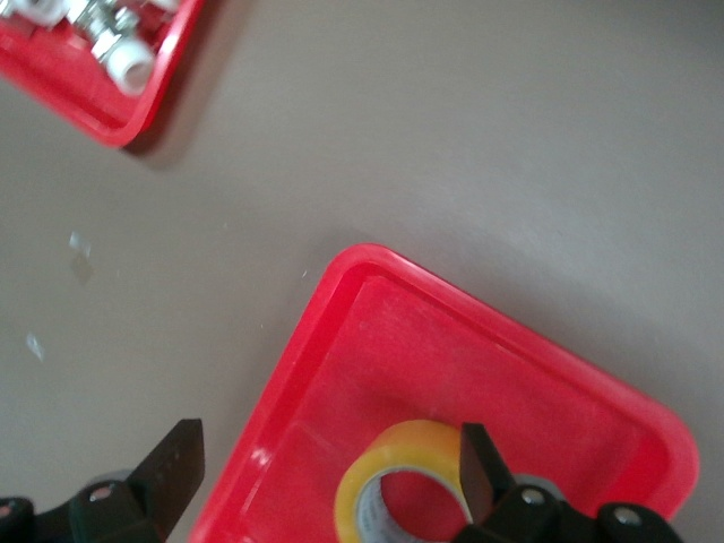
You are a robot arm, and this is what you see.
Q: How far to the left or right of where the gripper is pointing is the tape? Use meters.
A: 0.051 right
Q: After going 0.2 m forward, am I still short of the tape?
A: no
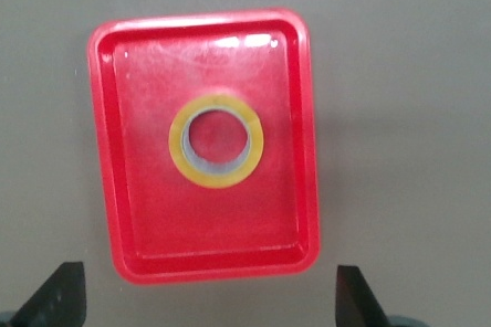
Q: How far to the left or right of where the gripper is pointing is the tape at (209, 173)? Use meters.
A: 0.026 left
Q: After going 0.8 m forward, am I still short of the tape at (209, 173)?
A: no
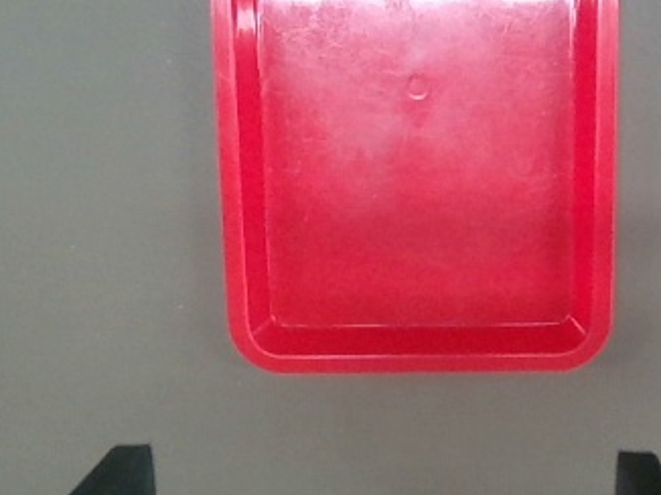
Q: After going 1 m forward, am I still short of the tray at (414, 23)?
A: no
